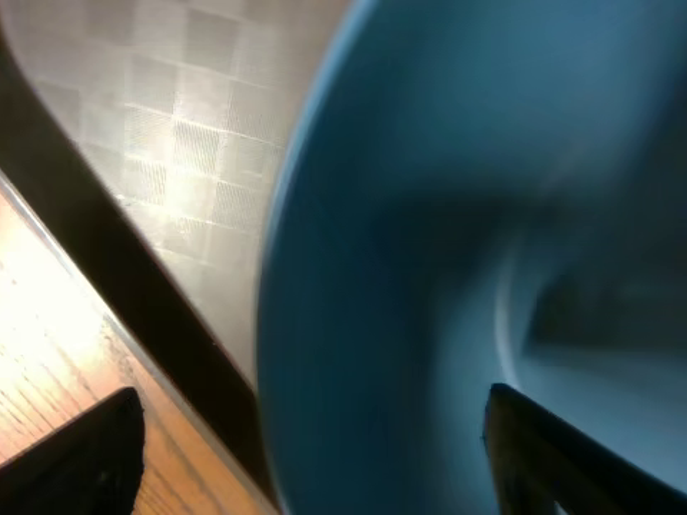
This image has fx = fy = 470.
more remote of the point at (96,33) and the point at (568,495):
The point at (96,33)
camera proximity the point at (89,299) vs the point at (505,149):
The point at (505,149)
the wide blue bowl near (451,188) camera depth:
0.103 m
